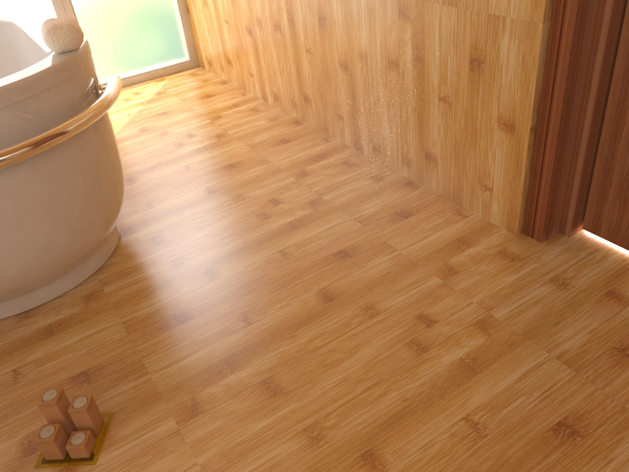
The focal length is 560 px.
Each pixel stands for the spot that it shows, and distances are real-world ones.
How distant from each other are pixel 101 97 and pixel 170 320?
0.65 metres

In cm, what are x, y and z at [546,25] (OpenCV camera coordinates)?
(59, -54, 144)

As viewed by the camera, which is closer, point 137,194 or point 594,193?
point 594,193

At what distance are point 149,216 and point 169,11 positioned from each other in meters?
1.89

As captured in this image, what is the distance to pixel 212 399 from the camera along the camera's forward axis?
4.51 ft

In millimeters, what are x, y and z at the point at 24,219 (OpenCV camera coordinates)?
(-757, -43, 1477)

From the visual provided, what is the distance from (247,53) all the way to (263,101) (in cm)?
26

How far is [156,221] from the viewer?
82.8 inches

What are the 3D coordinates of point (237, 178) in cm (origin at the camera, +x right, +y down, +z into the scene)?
(-32, -24, 232)

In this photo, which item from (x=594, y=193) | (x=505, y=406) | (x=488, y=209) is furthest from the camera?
(x=488, y=209)

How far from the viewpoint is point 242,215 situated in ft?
6.80

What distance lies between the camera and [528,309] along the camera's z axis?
1.52 metres

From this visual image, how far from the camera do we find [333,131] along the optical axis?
253cm

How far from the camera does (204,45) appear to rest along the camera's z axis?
346 centimetres

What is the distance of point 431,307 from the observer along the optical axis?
1.56 m

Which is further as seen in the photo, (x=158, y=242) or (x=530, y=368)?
(x=158, y=242)

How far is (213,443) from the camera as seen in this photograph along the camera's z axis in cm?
127

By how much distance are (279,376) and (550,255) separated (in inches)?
35.4

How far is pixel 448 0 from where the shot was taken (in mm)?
1670

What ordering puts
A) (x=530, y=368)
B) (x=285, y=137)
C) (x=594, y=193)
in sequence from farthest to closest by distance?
(x=285, y=137)
(x=594, y=193)
(x=530, y=368)

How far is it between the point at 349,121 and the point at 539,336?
1279 millimetres

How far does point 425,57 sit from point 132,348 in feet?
4.19

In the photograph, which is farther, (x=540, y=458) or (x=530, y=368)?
(x=530, y=368)
